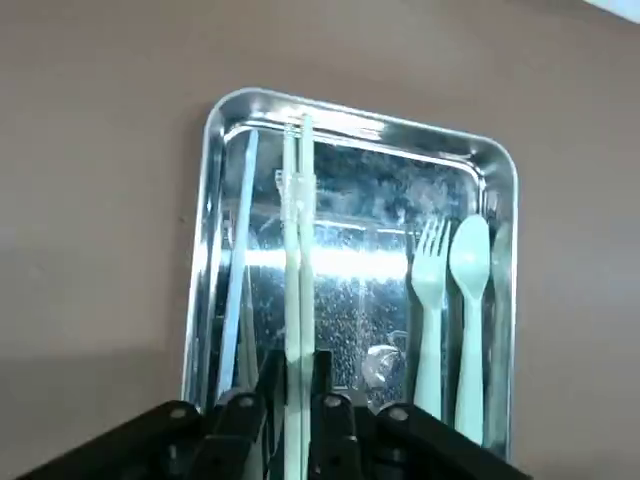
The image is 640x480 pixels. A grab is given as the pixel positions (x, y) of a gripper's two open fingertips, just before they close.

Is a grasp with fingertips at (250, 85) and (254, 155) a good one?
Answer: No

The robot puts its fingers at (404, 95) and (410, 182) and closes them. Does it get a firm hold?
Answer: Yes

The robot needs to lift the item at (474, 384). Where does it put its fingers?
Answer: [[393, 106], [395, 167]]

